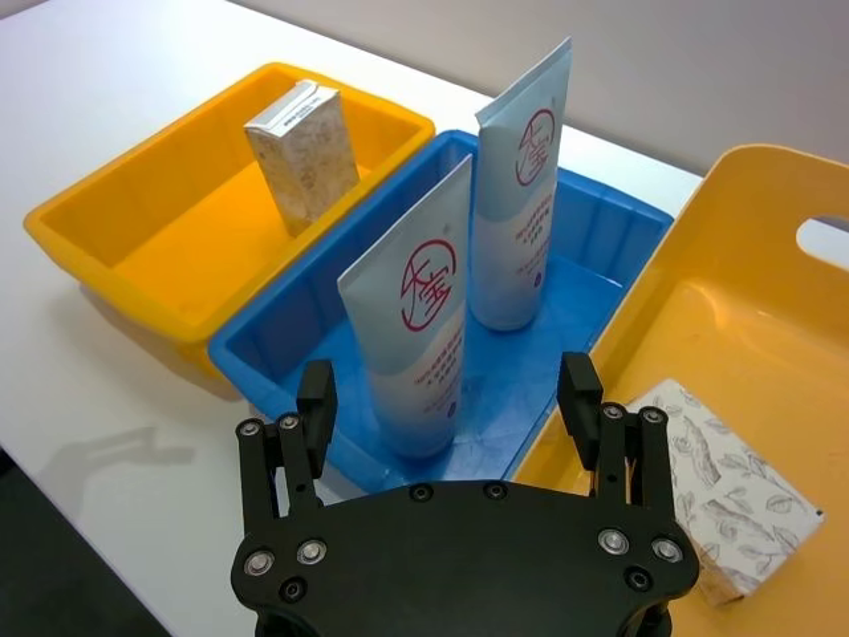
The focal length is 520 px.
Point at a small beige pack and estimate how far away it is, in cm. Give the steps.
Position in the image: (309, 151)
Edges: (262, 174), (348, 135)
Size in pixels = sqrt((348 - 262)^2 + (174 - 135)^2) = 94 px
Physical size: about 6.5 cm
Distance from the camera = focal length * physical size / size in pixels = 520 * 6.5 / 94 = 36.0 cm
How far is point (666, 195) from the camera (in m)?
0.436
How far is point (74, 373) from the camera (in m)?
0.358
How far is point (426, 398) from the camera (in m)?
0.239
